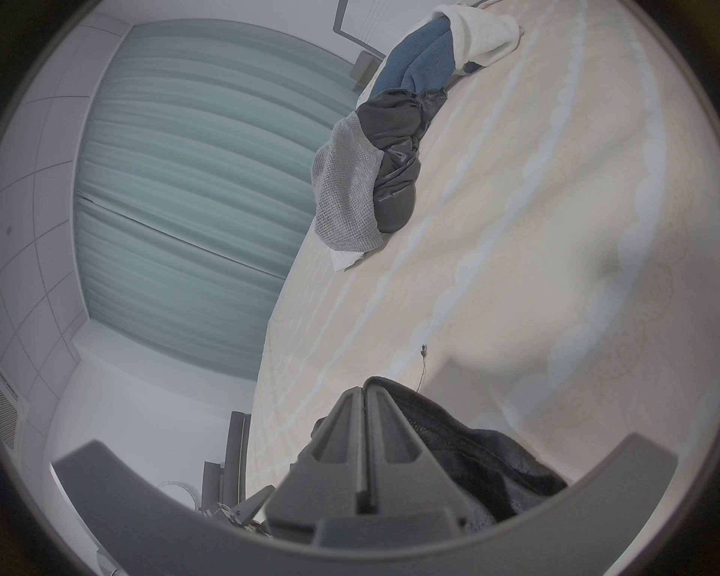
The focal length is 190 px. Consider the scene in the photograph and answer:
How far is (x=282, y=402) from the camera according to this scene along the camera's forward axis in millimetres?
404

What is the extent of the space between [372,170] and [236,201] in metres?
1.407

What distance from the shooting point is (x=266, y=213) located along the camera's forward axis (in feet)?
4.209

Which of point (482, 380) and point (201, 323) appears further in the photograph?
point (201, 323)

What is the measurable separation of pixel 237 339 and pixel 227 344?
158mm

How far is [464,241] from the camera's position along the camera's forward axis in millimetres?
129

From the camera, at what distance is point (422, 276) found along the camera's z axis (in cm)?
15.8

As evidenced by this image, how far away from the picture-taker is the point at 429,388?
0.115 metres

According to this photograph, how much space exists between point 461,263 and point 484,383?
7.9 centimetres

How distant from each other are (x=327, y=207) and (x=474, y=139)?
17.1cm

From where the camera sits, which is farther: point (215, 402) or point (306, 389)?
point (215, 402)

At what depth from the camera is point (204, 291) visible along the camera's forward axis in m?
1.451

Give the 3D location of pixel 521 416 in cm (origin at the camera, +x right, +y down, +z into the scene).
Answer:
(7.5, 5.9, 6.3)

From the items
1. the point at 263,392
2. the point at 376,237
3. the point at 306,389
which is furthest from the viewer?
the point at 263,392

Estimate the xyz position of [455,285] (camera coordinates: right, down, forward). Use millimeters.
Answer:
(66, -2, 126)

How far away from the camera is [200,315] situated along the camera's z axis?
1.553 metres

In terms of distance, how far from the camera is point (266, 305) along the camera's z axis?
65.90 inches

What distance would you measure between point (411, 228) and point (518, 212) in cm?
10.9

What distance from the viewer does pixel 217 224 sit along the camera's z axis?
1220 millimetres

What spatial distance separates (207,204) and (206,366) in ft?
6.235

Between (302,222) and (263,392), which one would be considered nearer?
(263,392)

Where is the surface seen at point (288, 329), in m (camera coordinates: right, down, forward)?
(-0.224, 0.130, 0.589)

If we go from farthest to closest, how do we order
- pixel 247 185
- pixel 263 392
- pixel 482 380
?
pixel 247 185 → pixel 263 392 → pixel 482 380
